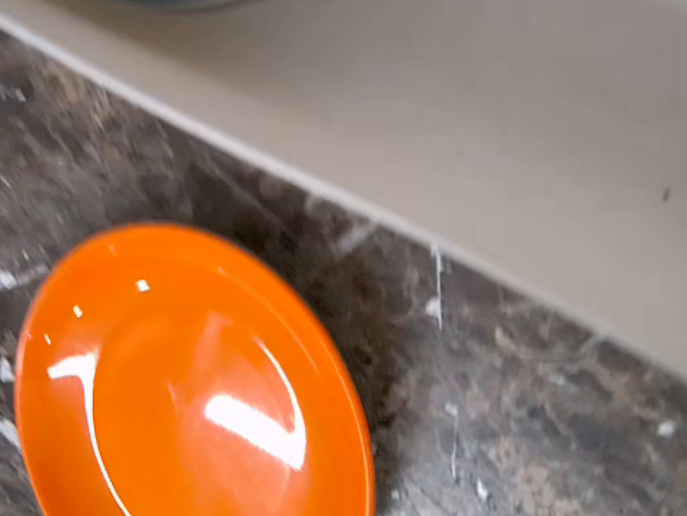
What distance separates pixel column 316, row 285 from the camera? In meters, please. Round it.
0.22

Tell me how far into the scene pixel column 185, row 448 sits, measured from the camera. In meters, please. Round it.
0.23

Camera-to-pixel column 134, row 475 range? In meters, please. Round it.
0.24

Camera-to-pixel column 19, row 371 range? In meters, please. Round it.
0.24

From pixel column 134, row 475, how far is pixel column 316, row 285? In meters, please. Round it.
0.11

